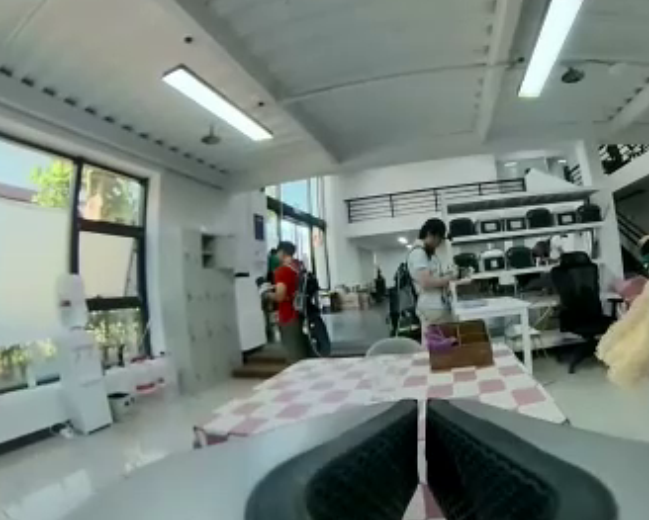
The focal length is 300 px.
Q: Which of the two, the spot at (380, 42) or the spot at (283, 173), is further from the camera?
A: The spot at (283, 173)
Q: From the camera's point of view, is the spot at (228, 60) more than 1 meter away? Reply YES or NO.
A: YES
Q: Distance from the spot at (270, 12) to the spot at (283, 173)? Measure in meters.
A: 2.55 meters
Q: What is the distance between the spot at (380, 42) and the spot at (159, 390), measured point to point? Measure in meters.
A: 3.86 meters
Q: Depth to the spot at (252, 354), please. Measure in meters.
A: 4.14 meters
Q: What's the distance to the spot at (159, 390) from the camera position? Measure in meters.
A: 3.07 meters
